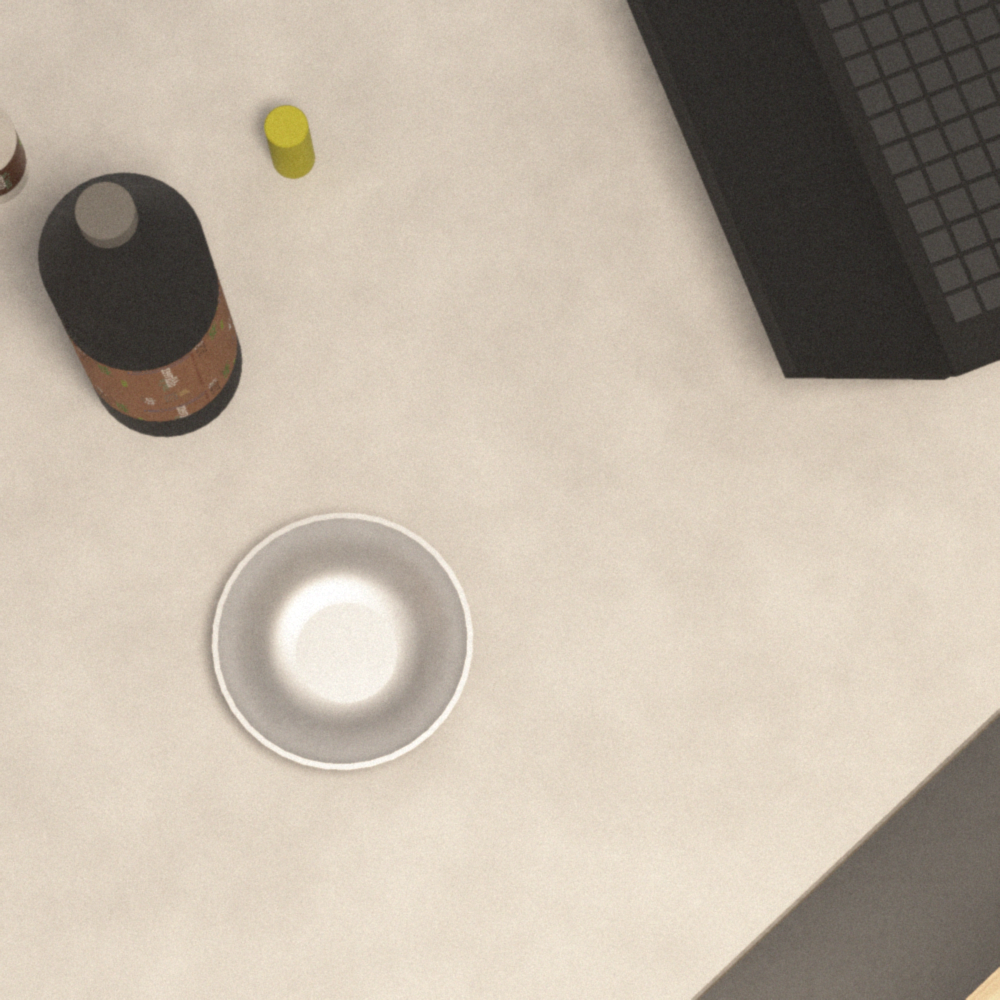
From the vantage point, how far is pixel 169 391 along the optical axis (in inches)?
87.56

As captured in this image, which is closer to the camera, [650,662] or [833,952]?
[650,662]

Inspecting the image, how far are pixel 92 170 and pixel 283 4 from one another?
150 mm

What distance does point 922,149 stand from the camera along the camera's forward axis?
92.07 inches

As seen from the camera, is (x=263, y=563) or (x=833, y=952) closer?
(x=263, y=563)

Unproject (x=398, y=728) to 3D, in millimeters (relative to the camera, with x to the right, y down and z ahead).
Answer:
(-57, 128, 2270)

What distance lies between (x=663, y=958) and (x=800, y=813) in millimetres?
112

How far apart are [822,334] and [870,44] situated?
0.243m

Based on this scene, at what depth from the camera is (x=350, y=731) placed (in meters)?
2.277

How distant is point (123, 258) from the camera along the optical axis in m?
2.054

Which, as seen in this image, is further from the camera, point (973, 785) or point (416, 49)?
point (973, 785)

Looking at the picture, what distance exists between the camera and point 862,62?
235.0 cm

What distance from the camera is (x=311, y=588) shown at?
2297 mm

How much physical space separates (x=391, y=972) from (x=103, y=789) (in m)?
0.193

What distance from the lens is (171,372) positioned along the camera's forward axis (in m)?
2.189

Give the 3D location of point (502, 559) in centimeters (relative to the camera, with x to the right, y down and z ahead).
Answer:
(0.1, 3.4, 230.5)

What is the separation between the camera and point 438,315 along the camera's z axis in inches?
91.98
